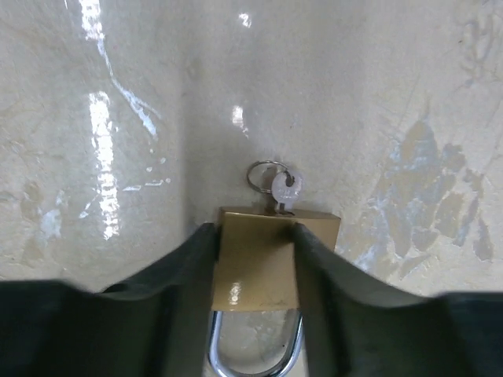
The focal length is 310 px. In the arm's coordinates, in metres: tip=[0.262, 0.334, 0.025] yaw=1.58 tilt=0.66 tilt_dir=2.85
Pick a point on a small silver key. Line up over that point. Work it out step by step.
Small silver key: at (284, 188)
Where the gripper would land: (254, 230)
Offset right in the image ~ 0.019 m
Offset up in the image ~ 0.016 m
Image right, in the arm's axes = (cos(yaw), sin(yaw)) = (cos(1.58), sin(1.58)) = (-0.009, 1.000)
Image up, in the arm's axes = (-sin(yaw), cos(yaw)) = (-1.000, -0.009)
Move = offset right * image right + offset up * image up = 0.019 * (-0.009, 1.000) + 0.016 * (-1.000, -0.009) = (-0.016, 0.019) m
New position = tip + move = (0.262, 0.334) + (-0.016, 0.019) = (0.246, 0.353) m
Length of the move = sqrt((-0.016)**2 + 0.019**2) = 0.025 m
Lined up to begin with (within 0.02 m)? 0.025 >= 0.02, so no
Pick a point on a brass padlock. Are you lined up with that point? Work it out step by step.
Brass padlock: at (255, 260)
Where the gripper would land: (254, 230)
Offset right in the image ~ 0.000 m
Offset up in the image ~ -0.015 m
Image right, in the arm's axes = (cos(yaw), sin(yaw)) = (cos(1.58), sin(1.58)) = (-0.009, 1.000)
Image up, in the arm's axes = (-sin(yaw), cos(yaw)) = (-1.000, -0.009)
Move = offset right * image right + offset up * image up = 0.000 * (-0.009, 1.000) + (-0.015) * (-1.000, -0.009) = (0.015, 0.000) m
New position = tip + move = (0.262, 0.334) + (0.015, 0.000) = (0.277, 0.334) m
Length of the move = sqrt(0.015**2 + 0.000**2) = 0.015 m
Lined up (within 0.02 m)? 0.015 < 0.02, so yes
